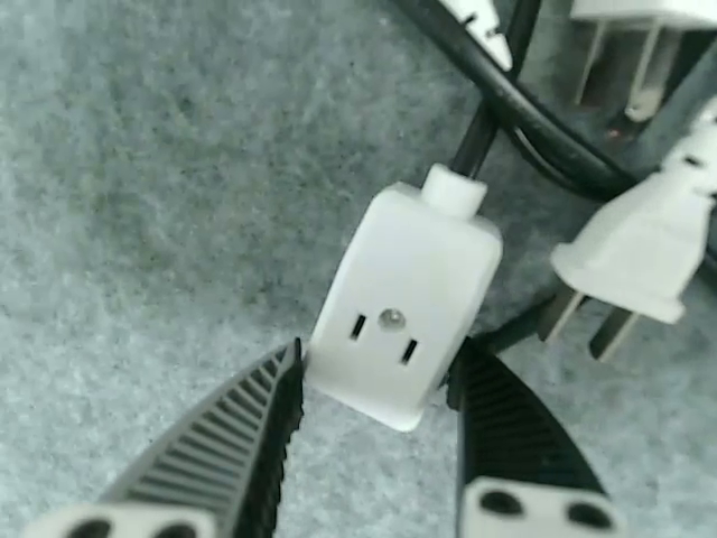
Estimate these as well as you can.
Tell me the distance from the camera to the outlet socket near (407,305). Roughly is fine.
11 centimeters

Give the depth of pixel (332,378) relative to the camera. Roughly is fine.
12 centimeters

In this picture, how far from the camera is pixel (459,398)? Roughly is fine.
11 centimeters

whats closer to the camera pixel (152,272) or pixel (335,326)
pixel (335,326)

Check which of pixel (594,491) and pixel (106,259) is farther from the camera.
pixel (106,259)

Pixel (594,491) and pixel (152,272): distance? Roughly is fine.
11 centimeters

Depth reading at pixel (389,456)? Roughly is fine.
14 centimeters

